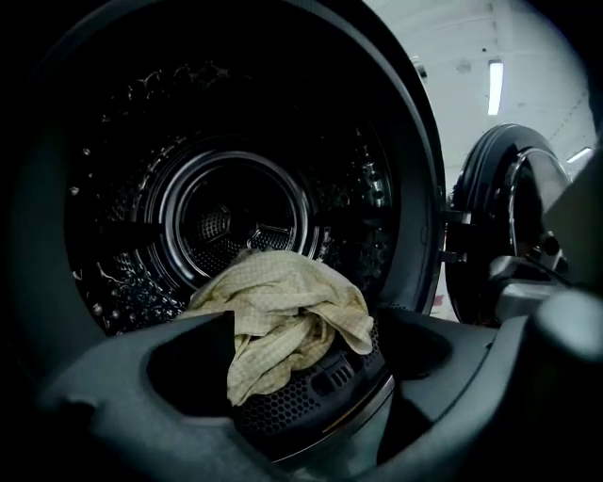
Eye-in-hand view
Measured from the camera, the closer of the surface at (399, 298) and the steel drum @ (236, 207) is the surface at (399, 298).
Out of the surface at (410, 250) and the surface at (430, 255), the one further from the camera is the surface at (410, 250).
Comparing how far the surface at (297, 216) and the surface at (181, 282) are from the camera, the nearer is the surface at (181, 282).
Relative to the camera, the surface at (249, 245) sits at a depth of 47.2 centimeters.
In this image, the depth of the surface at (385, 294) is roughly 23.7 centimeters.
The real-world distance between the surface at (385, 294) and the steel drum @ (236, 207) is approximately 47.3 centimeters.
